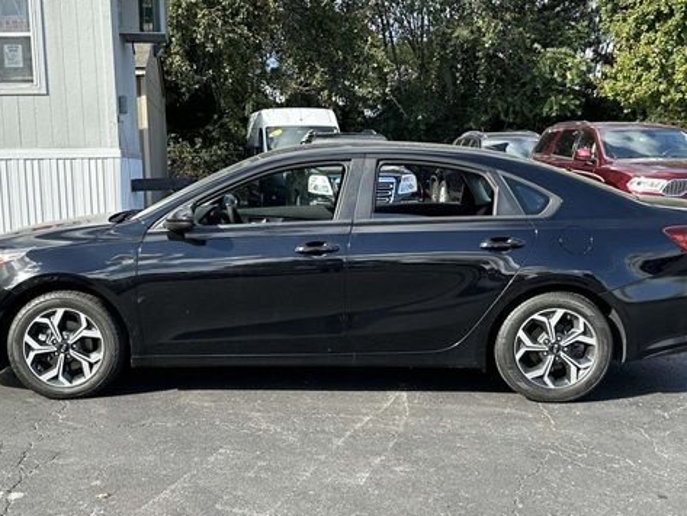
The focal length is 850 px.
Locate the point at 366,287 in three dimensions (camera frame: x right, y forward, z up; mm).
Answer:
(143, 5243, -180)

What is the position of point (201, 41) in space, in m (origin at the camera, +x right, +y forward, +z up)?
(-3.76, 22.41, 5.71)

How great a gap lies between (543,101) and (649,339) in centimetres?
2338

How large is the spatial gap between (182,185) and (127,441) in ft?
12.7

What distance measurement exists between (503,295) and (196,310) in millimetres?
1906

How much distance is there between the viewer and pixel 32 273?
5.17 metres

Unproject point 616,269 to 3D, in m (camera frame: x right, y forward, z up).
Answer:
(1.70, 5.33, -0.07)

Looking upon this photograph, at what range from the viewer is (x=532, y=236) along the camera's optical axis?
17.5ft

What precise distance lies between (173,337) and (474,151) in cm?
229

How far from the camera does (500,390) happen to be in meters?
5.65

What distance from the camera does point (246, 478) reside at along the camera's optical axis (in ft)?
13.5

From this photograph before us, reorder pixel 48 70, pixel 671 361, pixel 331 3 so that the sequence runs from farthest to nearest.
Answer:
1. pixel 331 3
2. pixel 48 70
3. pixel 671 361

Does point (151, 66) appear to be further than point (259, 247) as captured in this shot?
Yes

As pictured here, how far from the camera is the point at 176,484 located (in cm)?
405

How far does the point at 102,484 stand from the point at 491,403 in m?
2.49

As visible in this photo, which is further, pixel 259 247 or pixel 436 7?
pixel 436 7

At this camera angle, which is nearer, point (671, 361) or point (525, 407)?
point (525, 407)

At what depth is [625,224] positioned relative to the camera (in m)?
5.45

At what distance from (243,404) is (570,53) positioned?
79.8 feet

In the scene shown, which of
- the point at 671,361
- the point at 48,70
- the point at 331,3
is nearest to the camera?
the point at 671,361

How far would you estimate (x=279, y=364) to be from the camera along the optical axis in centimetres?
535

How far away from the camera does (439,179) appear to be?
5.52 meters

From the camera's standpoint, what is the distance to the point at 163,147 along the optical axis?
2333cm
